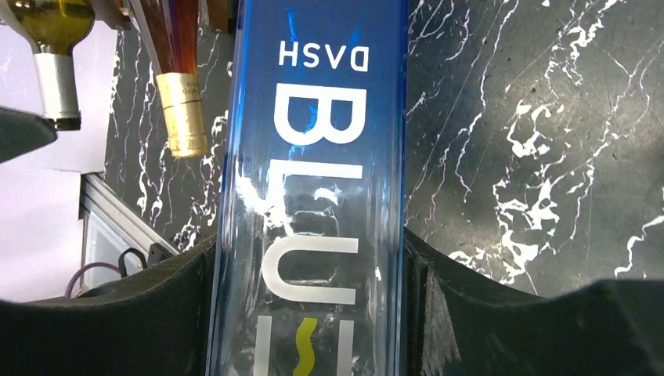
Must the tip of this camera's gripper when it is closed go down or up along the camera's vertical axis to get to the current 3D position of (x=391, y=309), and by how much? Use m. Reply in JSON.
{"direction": "down", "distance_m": 0.017}

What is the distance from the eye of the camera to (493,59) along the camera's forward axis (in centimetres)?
26.3

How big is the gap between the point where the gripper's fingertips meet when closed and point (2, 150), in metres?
0.175

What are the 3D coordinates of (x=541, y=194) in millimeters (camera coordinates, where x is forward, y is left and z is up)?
(259, -161, -2)

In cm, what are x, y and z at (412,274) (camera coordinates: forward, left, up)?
(10.1, -2.4, -2.5)

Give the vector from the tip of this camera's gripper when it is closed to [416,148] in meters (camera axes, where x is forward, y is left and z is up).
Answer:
(0.155, -0.083, 0.056)

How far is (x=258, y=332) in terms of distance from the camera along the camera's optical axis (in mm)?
97

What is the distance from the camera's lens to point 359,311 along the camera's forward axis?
99mm

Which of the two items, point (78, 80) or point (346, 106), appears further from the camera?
point (78, 80)

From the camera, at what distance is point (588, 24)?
0.231 m

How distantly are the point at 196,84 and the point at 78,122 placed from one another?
161mm

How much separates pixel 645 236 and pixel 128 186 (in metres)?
0.645

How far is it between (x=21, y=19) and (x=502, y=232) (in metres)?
0.449

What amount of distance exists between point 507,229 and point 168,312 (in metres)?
0.267

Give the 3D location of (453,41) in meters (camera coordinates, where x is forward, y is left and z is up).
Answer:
(0.276, -0.099, 0.122)

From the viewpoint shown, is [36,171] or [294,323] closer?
[294,323]

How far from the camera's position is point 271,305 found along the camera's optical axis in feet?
0.326

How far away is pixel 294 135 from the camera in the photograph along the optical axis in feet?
0.361

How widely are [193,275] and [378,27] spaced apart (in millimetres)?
99

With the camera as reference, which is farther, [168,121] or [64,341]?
[168,121]

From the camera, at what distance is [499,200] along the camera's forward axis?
275mm

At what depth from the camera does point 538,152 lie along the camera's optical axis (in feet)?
0.842

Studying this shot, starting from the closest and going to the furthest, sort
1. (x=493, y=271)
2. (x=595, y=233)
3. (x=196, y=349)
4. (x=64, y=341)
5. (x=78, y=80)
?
(x=64, y=341) < (x=196, y=349) < (x=595, y=233) < (x=493, y=271) < (x=78, y=80)

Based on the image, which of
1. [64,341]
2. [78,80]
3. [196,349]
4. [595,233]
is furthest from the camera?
[78,80]

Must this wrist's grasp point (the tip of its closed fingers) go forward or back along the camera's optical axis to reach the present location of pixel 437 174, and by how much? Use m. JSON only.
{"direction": "forward", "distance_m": 0.149}

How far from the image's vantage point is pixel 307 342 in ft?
0.318

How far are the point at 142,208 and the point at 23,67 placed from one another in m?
0.252
